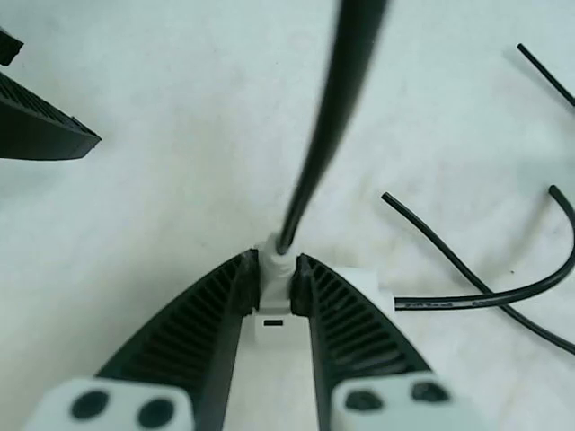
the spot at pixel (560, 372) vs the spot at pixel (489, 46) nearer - The spot at pixel (560, 372)
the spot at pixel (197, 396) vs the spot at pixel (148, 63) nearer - The spot at pixel (197, 396)
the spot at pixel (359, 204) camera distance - 195mm
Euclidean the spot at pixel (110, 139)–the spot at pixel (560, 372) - 226mm
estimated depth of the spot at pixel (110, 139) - 196mm
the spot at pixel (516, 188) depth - 206mm
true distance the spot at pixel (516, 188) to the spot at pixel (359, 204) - 82mm
